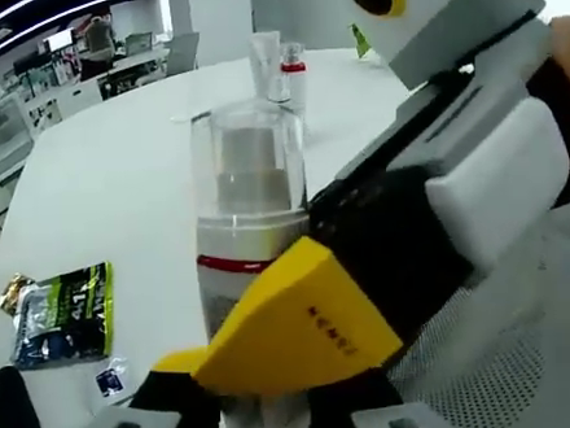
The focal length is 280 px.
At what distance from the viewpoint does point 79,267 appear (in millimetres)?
258

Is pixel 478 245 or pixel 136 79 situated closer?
pixel 478 245

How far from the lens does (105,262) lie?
10.23 inches

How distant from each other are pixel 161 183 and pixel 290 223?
1.201 feet

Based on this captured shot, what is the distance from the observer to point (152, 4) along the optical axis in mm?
3626

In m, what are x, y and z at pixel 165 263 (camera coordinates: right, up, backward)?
(-0.127, -0.053, -0.268)

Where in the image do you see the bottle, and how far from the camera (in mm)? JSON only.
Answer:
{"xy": [249, 221], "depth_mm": 65}

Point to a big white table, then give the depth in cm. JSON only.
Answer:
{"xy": [106, 182], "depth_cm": 39.3}

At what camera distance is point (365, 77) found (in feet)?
2.773

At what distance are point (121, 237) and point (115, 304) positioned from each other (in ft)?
0.320

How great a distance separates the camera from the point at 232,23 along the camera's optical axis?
241.4cm

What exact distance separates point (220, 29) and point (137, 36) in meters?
1.431

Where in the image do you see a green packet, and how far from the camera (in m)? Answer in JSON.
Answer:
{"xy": [68, 314], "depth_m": 0.206}

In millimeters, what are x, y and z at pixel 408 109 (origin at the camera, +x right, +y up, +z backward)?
(52, 44, -101)

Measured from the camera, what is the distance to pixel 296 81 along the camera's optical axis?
389 mm

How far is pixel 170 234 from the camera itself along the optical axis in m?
0.300

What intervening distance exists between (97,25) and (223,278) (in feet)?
13.521

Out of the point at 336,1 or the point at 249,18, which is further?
the point at 249,18

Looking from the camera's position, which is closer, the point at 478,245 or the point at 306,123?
the point at 478,245

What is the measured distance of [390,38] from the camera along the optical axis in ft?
0.289
